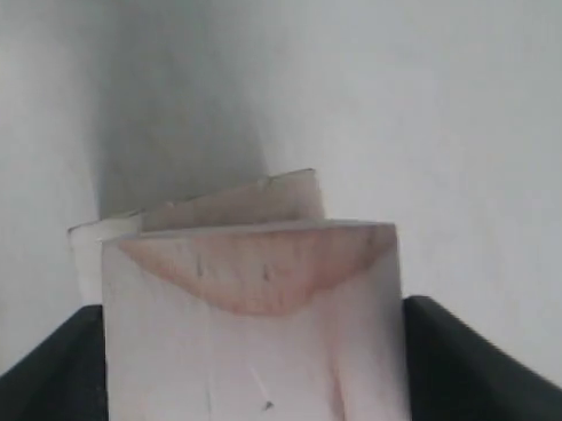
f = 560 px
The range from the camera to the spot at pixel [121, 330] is 3.9 in.
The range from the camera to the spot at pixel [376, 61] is 10.8 in.
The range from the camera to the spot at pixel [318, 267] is 3.9 in.
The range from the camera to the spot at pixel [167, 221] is 6.9 in.
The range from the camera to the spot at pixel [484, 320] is 11.1 in.
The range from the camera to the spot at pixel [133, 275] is 3.9 in.
